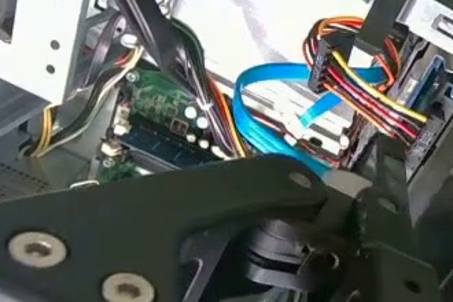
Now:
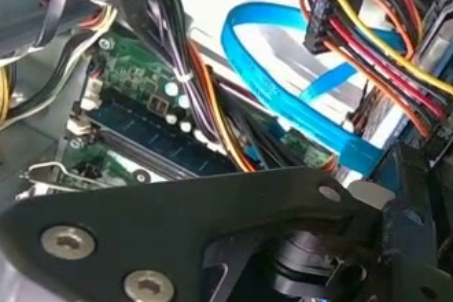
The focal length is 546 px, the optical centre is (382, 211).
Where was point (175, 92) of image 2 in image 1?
[193, 115]
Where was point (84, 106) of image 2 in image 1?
[117, 132]
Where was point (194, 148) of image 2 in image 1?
[212, 162]
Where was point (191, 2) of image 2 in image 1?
[203, 36]
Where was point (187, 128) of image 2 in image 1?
[205, 145]
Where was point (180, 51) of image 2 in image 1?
[202, 84]
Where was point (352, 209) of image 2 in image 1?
moved
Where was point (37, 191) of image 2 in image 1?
hidden
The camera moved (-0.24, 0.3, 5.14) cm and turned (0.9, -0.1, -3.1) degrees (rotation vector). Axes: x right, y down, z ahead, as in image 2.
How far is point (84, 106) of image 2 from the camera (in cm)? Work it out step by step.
Same point in image 1: (117, 132)
Lens distortion: small
With the camera's turn undone = (117, 132) rotated by (-0.9, 0.1, 3.1) degrees = (123, 127)
Disparity in x = 123 − 84 = 39 px
Pixels from centre = 123 − 382 = -259 px
Depth = (focal length × move right − pixels from centre × move ahead) / disparity = (546 × (-0.24) − (-259) × 5.14) / 39 = (-131.04 − (-1331.26)) / 39 = 1200.22 / 39 = 30.8 cm
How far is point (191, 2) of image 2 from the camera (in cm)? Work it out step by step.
Same point in image 1: (203, 36)
Lens distortion: small
With the camera's turn undone = (203, 36) rotated by (-0.9, 0.1, 3.1) degrees = (214, 36)
Disparity in y = 36 − 2 = 34 px
Pixels from centre = 36 − 211 = -175 px
Depth = (focal length × move down − pixels from centre × move ahead) / disparity = (546 × 0.3 − (-175) × 5.14) / 34 = (163.8 − (-899.5)) / 34 = 1063.3 / 34 = 31.3 cm
